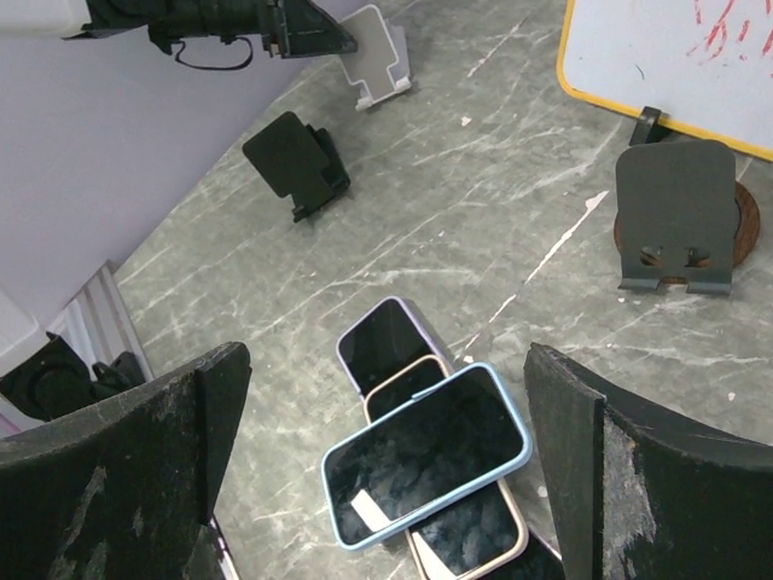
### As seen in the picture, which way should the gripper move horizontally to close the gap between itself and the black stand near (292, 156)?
left

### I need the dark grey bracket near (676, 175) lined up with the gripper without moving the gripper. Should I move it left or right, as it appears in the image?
left

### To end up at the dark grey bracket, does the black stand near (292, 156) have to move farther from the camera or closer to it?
closer

